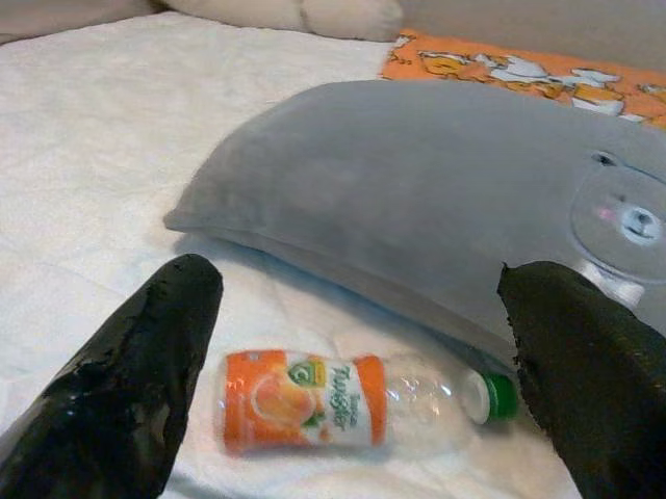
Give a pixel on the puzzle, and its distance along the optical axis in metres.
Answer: not found
Which is nearer to us in this shot, the spot at (262, 212) or the spot at (545, 142)?
Answer: the spot at (545, 142)
What is the distance between the camera and the orange juice bottle located at (360, 399)?
Answer: 0.25m
